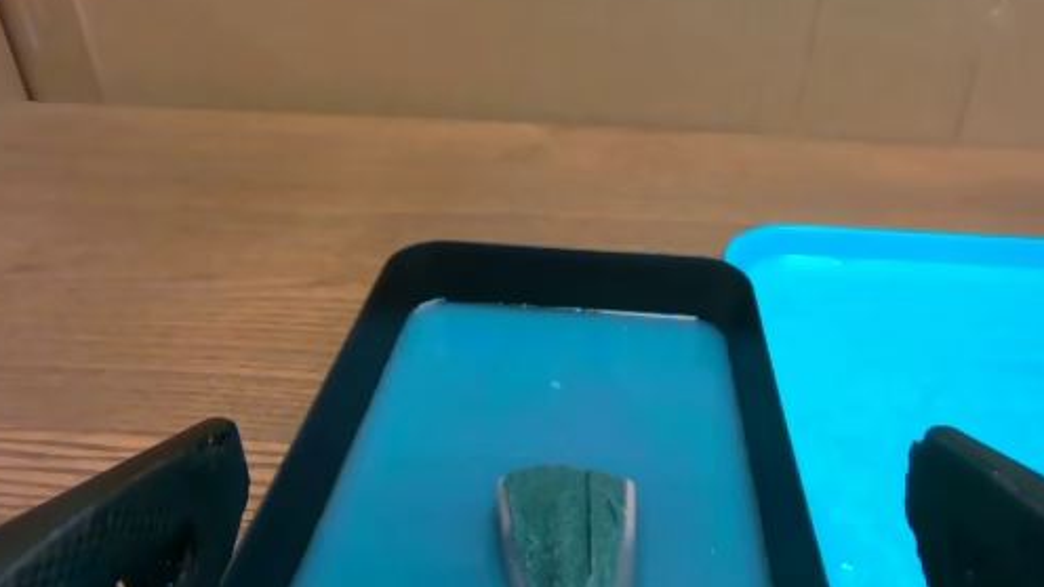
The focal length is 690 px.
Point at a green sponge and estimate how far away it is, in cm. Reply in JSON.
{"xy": [565, 505], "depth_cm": 24.6}
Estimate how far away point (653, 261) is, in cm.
36.2
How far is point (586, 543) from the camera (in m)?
0.23
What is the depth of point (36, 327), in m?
0.36
